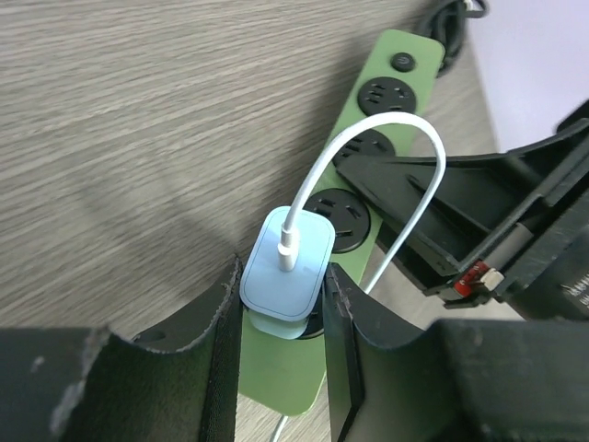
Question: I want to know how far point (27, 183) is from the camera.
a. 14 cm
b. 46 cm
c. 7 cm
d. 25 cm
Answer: a. 14 cm

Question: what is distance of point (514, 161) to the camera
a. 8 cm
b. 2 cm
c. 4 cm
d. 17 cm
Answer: d. 17 cm

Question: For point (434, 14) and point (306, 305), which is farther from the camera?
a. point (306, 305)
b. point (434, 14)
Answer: b. point (434, 14)

